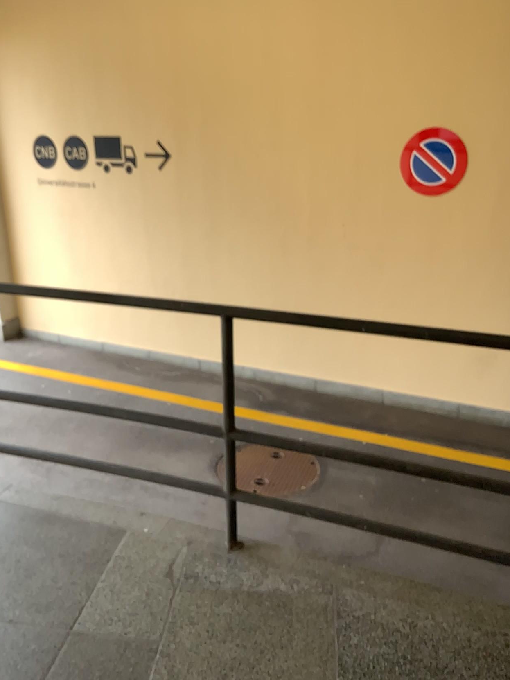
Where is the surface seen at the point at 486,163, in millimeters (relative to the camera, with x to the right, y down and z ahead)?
(1749, -1337, 5050)

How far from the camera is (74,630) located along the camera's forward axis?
2050mm

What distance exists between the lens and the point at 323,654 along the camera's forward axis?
1.95 metres

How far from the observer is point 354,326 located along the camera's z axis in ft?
6.48

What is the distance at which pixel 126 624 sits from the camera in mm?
2074

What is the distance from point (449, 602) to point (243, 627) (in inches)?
26.5

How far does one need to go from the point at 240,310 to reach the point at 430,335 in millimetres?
602

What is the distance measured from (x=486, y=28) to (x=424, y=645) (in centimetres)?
424

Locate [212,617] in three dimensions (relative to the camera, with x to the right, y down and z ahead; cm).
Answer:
(-14, 89, 210)

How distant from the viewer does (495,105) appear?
4.73m

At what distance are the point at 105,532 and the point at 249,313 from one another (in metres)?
1.06

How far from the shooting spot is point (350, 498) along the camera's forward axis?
170 inches

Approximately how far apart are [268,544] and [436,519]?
1.91 metres

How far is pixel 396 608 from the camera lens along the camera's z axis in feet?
6.97

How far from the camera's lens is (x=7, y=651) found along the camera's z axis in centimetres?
197

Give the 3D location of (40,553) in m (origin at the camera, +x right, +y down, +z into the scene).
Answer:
(-0.79, 0.78, 2.40)

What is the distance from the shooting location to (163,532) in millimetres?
2550
